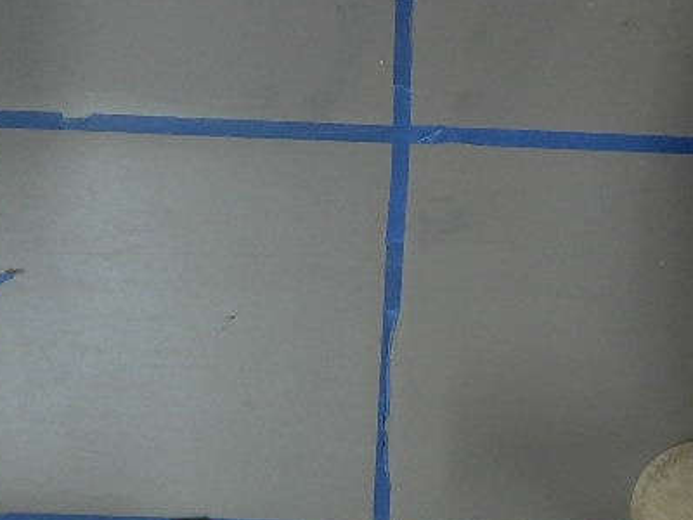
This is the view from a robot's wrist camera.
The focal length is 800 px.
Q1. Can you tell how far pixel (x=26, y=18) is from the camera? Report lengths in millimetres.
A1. approximately 454 mm

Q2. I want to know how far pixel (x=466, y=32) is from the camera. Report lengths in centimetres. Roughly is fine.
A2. approximately 44 cm

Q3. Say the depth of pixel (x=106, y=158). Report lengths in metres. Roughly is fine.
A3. approximately 0.46 m

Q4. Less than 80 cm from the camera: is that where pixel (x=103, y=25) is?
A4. yes

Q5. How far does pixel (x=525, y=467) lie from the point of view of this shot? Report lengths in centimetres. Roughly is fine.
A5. approximately 48 cm

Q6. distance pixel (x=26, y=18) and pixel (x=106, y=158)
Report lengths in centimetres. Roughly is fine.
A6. approximately 9 cm

